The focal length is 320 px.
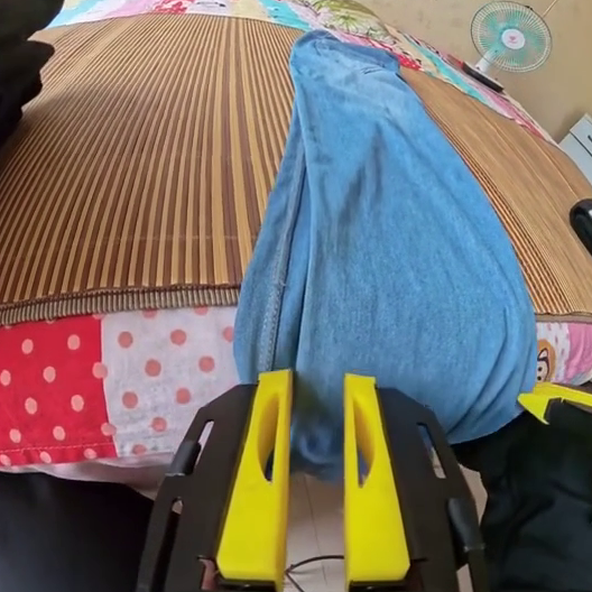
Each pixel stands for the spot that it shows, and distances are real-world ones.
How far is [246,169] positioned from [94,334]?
0.201 metres

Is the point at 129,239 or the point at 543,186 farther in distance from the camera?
the point at 543,186

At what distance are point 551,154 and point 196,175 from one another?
1.283 m

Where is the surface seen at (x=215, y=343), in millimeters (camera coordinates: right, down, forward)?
(-54, 30, 209)

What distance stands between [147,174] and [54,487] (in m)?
0.270

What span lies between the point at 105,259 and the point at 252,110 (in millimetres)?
279

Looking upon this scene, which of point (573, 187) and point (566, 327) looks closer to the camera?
point (566, 327)

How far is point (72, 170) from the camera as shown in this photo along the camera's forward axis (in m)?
0.261

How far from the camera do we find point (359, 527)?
0.058m

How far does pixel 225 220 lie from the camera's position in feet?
0.844

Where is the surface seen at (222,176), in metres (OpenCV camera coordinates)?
(-0.068, -0.112, 0.289)

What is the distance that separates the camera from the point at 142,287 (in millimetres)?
205

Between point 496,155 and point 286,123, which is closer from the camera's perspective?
point 286,123

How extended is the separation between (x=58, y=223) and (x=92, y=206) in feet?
0.101

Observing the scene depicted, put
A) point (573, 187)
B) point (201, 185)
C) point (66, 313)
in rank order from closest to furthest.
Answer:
point (66, 313) → point (201, 185) → point (573, 187)

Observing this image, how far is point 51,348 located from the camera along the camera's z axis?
0.572 ft

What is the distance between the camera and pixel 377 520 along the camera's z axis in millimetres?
60

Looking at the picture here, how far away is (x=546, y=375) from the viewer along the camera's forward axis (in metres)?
0.325

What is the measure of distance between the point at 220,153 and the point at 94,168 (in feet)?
0.401

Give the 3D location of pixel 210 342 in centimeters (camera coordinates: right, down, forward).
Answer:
(-5.8, 2.9, 20.8)

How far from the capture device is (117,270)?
0.681ft

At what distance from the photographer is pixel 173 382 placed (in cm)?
19.3

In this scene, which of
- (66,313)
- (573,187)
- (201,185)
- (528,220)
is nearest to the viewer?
(66,313)
